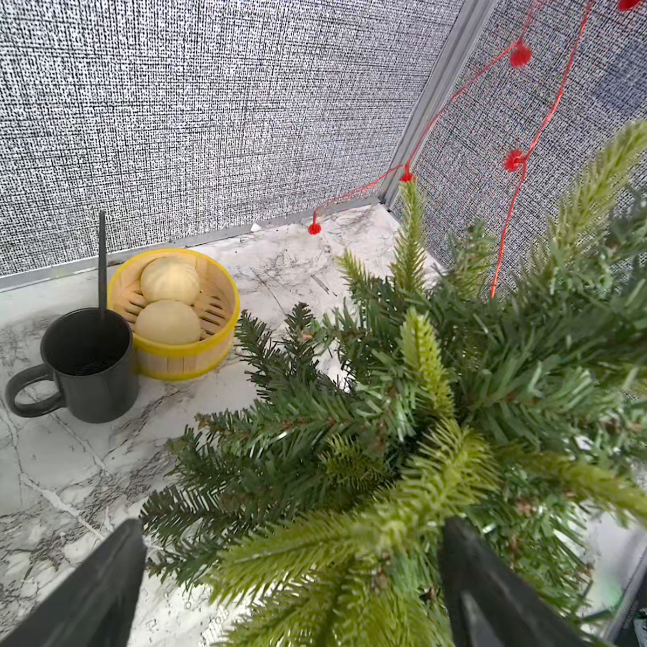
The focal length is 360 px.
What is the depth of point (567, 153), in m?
0.585
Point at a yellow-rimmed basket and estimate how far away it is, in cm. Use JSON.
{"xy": [166, 362], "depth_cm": 42.1}
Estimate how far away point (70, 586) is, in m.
0.069
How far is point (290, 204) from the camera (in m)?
0.717
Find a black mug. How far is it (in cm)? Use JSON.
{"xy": [87, 356], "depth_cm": 39.4}
